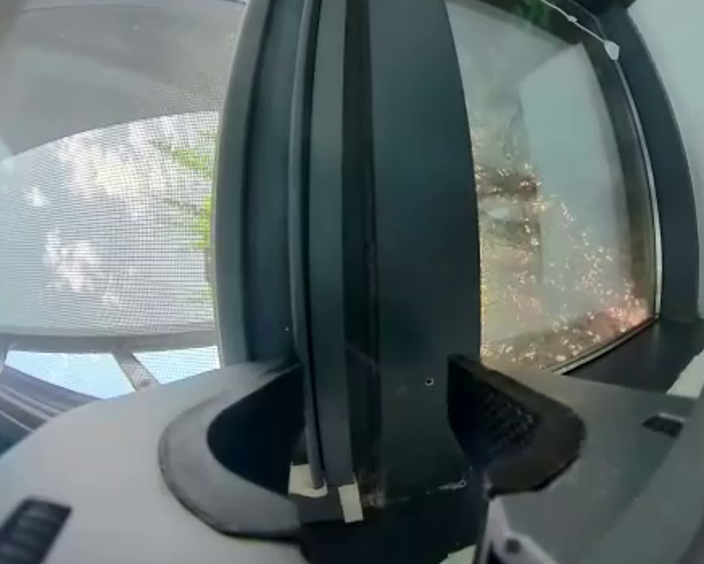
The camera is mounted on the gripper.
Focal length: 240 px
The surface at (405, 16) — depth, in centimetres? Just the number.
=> 8.7
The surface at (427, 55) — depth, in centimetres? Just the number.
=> 9.1
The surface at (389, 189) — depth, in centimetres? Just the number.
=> 9.8
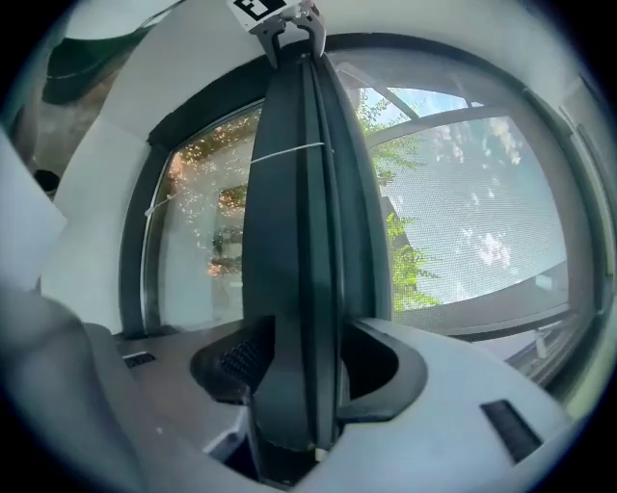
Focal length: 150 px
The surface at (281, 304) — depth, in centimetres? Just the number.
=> 12.2
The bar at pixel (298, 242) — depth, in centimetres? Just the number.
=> 12.6
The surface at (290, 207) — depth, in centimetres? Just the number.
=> 13.3
